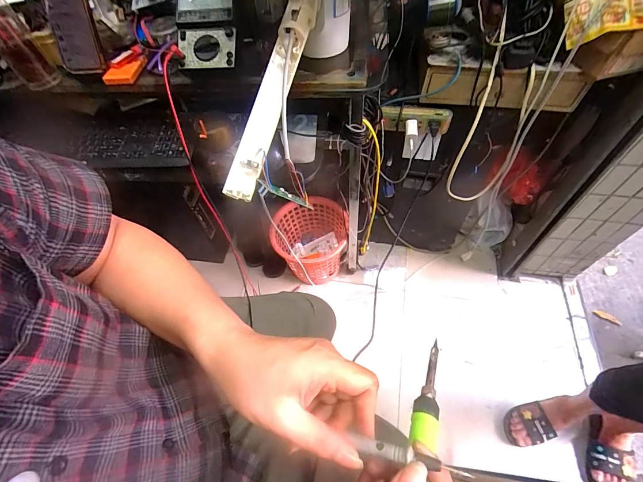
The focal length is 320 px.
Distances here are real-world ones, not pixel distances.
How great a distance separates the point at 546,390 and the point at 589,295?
573mm

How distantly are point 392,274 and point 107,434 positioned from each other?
3.621 feet

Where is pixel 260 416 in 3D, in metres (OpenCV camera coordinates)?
(-0.046, 0.133, 0.242)

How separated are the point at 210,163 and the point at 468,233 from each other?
1.025m

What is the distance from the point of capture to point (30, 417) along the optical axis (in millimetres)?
208

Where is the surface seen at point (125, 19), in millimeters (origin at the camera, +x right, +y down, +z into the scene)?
(-427, -483, 699)

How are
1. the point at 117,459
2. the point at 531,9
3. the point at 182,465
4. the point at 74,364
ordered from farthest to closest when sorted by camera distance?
the point at 531,9 > the point at 182,465 > the point at 117,459 > the point at 74,364

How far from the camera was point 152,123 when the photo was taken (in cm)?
73.5

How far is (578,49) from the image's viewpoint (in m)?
0.621

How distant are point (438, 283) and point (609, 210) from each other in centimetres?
56.3

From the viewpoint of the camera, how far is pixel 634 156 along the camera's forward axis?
29.57 inches

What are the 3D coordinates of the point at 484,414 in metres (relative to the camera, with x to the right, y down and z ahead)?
(0.512, 0.545, 1.004)

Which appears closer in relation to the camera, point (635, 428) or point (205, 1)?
point (205, 1)

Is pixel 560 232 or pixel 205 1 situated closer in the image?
pixel 205 1

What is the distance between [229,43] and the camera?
22.44 inches

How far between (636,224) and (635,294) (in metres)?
0.652

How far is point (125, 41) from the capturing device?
2.261ft

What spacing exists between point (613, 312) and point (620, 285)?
0.516ft

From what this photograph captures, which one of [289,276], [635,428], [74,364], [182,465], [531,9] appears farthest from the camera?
[289,276]

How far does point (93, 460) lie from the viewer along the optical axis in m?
0.256

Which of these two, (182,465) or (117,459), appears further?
(182,465)

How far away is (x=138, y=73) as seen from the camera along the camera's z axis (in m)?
0.646

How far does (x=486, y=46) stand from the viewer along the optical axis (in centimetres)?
65.7
